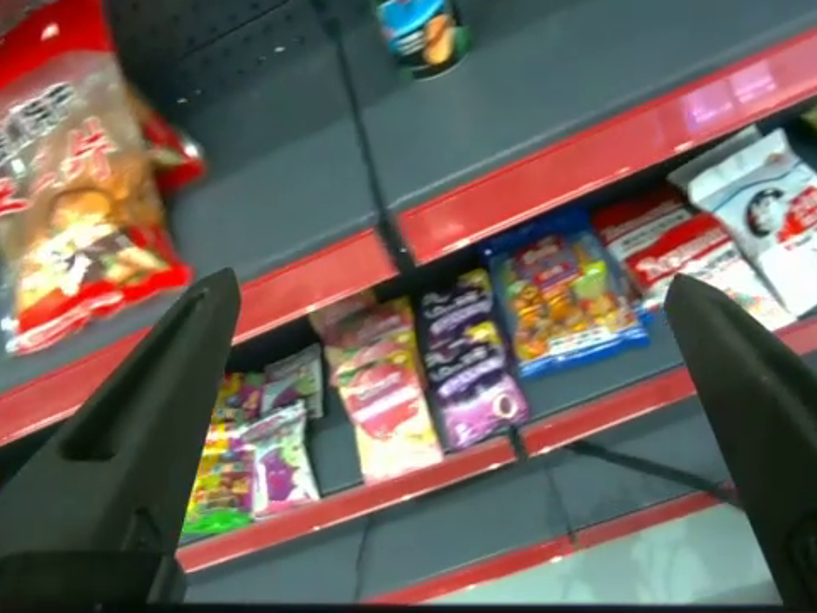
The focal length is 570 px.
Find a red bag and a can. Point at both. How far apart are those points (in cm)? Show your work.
Red bag: at (31, 108), depth ≈ 45.5 cm
Can: at (424, 31), depth ≈ 44.1 cm
Gap across the image ≈ 32.2 cm
Depth gap = 45.5 - 44.1 = 1.4 cm
Straight-line distance = sqrt(gap across the image^2 + depth gap^2) = sqrt(32.2^2 + 1.4^2) = 32.2 cm
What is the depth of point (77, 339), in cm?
45.8
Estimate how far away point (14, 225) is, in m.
0.472
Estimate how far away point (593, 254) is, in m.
0.773
